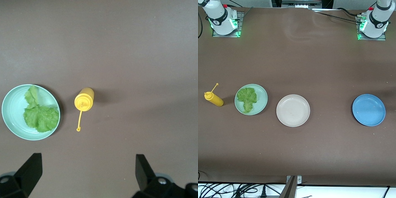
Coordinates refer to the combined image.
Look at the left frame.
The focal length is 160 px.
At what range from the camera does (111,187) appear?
62.6 centimetres

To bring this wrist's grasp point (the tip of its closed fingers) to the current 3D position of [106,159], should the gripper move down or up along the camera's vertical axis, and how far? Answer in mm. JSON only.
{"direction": "down", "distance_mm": 170}

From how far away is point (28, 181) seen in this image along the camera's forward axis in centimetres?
12.2

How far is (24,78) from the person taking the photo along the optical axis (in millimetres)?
546

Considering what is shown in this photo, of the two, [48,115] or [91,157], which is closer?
[48,115]

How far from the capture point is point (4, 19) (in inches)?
20.03

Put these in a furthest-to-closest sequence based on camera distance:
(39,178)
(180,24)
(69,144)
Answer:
(69,144) → (180,24) → (39,178)

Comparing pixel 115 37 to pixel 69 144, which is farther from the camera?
pixel 69 144

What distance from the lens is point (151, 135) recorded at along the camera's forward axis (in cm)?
57.9

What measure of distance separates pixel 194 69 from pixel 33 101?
55.1 cm

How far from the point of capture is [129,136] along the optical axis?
581mm

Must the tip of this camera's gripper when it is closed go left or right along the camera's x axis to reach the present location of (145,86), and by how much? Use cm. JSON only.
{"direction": "right", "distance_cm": 16.9}

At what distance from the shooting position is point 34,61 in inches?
21.02

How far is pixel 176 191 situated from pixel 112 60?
467 millimetres

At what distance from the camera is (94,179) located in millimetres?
620

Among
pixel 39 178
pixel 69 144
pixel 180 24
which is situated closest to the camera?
pixel 39 178

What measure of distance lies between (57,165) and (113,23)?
548 millimetres

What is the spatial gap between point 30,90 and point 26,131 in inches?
6.09

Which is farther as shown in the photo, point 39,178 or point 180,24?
point 180,24

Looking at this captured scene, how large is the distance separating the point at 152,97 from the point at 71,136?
12.70 inches

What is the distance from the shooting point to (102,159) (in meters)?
0.602

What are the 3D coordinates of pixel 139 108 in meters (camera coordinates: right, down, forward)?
(0.141, 0.034, 0.559)

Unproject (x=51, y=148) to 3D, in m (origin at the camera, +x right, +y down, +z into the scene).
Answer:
(-0.178, 0.183, 0.596)

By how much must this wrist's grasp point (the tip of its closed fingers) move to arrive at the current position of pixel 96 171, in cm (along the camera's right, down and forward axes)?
(-0.1, 21.9, 45.0)

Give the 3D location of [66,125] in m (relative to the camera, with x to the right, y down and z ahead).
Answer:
(-0.117, 0.098, 0.578)

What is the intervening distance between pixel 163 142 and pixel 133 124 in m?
0.131

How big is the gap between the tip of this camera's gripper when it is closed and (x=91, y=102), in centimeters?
25.7
